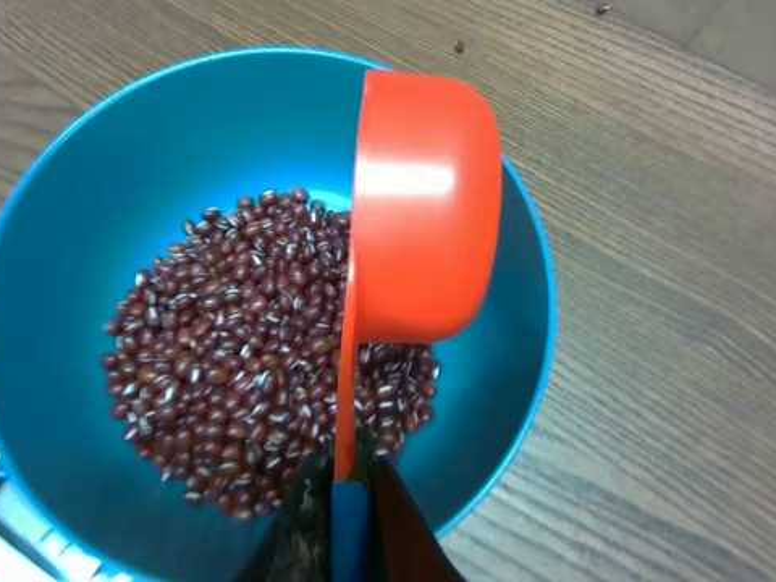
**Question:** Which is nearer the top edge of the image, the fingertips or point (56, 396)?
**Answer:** Point (56, 396) is nearer the top of the image than the fingertips.

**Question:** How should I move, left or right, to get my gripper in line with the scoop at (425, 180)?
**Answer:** The answer is right.

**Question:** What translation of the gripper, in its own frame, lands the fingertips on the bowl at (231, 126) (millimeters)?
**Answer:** Shift 50 millimeters left, 45 millimeters up and 133 millimeters forward.

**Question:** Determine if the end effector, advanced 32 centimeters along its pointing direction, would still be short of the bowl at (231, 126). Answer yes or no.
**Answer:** no

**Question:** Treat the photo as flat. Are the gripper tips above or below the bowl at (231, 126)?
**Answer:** The gripper tips appear below the bowl at (231, 126) in the photo.

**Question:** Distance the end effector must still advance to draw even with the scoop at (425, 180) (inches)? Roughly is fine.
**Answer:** I'd say 1 inch.

